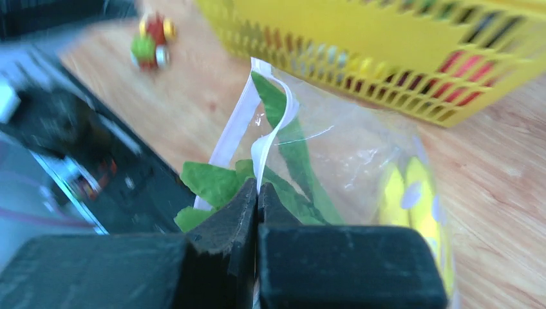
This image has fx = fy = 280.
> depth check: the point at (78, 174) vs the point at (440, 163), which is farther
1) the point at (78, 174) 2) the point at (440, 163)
1)
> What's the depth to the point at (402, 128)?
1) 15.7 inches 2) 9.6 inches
1)
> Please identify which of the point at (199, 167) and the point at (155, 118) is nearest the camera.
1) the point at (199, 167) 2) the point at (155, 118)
1)
